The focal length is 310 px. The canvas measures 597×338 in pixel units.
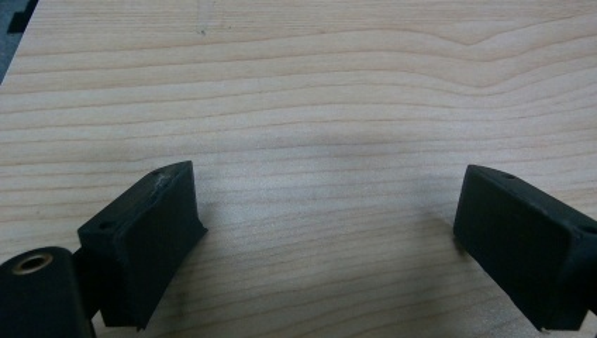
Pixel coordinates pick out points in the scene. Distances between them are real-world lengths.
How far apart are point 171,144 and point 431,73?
11.2 centimetres

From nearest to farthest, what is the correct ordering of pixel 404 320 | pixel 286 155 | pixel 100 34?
pixel 404 320, pixel 286 155, pixel 100 34

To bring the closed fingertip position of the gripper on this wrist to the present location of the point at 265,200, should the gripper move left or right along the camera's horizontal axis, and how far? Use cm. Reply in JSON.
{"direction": "left", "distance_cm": 2.1}

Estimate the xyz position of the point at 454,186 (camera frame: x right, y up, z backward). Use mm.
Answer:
(56, -6, -110)

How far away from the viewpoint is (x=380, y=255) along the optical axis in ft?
0.326

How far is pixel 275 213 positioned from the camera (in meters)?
0.106

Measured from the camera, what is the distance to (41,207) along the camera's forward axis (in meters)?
0.106

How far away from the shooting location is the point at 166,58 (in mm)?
136

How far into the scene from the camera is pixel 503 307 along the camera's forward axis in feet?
0.302

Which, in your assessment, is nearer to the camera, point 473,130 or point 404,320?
point 404,320

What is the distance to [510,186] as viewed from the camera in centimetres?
6.8

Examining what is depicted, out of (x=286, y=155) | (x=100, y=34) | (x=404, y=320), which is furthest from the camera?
(x=100, y=34)

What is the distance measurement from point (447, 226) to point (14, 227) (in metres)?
0.147

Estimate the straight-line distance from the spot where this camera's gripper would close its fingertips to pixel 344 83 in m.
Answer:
0.048

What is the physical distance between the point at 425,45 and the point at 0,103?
0.604 ft

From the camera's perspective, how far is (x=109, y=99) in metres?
0.126

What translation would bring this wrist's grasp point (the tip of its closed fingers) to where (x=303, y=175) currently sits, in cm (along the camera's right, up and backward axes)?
(-0.8, 0.5, 0.2)

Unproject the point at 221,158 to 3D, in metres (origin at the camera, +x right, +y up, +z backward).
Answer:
(-0.029, 0.004, -0.115)

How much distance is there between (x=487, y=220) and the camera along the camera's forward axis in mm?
73

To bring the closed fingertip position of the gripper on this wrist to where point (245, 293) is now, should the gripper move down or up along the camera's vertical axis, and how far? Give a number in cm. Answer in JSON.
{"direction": "down", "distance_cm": 3.1}

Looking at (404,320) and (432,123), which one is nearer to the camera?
(404,320)

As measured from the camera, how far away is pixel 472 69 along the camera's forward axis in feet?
0.437

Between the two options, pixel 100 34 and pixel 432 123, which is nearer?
pixel 432 123

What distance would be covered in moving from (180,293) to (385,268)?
65 mm

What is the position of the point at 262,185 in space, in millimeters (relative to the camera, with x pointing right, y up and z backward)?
(-13, -6, -110)

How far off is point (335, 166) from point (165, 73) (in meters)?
0.084

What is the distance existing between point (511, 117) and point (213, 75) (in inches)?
4.91
